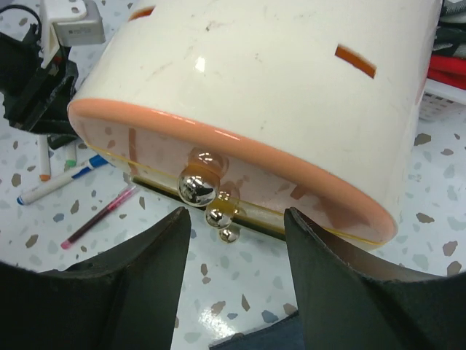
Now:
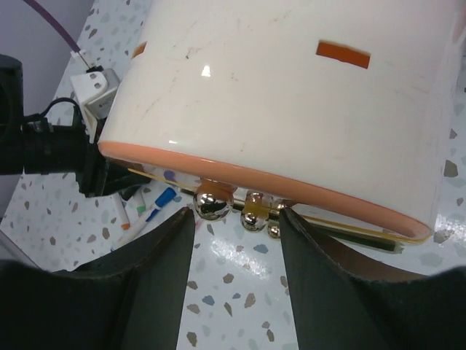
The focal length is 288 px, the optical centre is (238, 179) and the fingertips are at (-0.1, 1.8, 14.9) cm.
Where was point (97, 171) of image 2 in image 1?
[36, 102]
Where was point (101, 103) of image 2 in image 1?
[72, 30]
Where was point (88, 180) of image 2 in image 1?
[21, 107]
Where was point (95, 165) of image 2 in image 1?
[35, 94]
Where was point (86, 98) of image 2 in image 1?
[57, 17]
